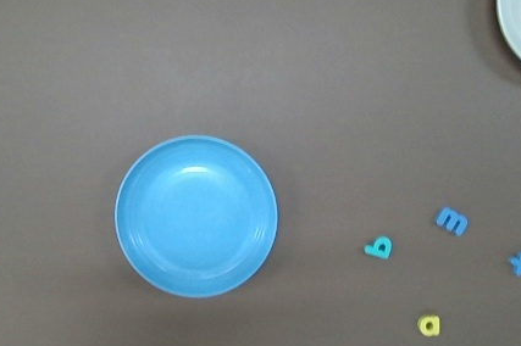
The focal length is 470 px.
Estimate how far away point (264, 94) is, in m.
0.59
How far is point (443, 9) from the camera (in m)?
0.57
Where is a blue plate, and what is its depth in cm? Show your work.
Location: (195, 213)
Endpoints: (115, 216), (277, 216)
Apparent size = 277 - 115 = 162 px
Physical size: about 19.8 cm
Distance = focal length * physical size / apparent size = 470 * 19.8 / 162 = 57.4 cm
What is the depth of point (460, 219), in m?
0.59
